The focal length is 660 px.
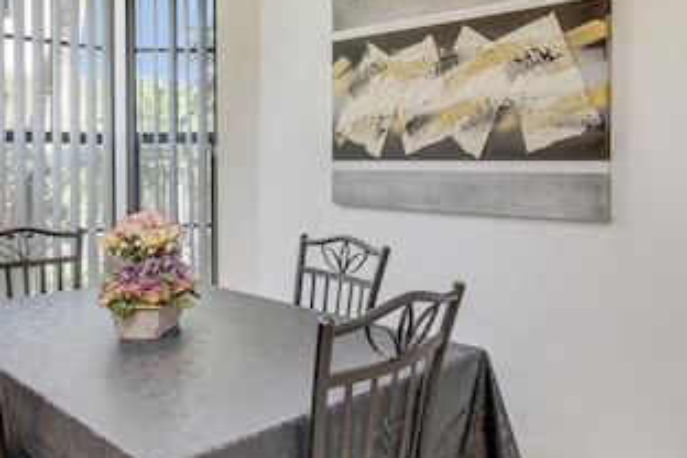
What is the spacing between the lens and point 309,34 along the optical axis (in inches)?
129

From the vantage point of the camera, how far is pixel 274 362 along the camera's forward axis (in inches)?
68.9

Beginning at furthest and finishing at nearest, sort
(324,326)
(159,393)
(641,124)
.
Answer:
(641,124) > (159,393) > (324,326)

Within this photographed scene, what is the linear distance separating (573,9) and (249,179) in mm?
1940

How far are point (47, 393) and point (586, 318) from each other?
69.8 inches

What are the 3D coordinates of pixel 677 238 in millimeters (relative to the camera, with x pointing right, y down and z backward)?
(1088, 26, -2191)

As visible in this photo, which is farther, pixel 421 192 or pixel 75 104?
pixel 75 104

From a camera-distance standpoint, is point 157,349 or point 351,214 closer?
point 157,349

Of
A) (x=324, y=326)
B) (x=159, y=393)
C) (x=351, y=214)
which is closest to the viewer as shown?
(x=324, y=326)

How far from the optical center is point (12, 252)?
3149mm

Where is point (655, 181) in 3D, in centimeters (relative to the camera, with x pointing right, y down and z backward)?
(103, -16, -221)

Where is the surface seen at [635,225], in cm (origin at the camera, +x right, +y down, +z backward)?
(99, -2, -227)

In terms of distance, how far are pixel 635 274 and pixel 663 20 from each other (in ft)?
2.78

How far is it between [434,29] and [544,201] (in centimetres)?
85

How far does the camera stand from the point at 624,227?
2294 mm

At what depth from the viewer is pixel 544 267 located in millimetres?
2499

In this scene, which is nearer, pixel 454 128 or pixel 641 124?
pixel 641 124

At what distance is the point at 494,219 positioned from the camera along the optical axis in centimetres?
263

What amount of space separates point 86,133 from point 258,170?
2.98ft

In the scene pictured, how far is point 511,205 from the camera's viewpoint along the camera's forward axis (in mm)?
2530

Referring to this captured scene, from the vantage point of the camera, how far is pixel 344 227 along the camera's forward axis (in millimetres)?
3206

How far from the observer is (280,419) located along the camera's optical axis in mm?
1382

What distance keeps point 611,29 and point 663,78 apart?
24cm
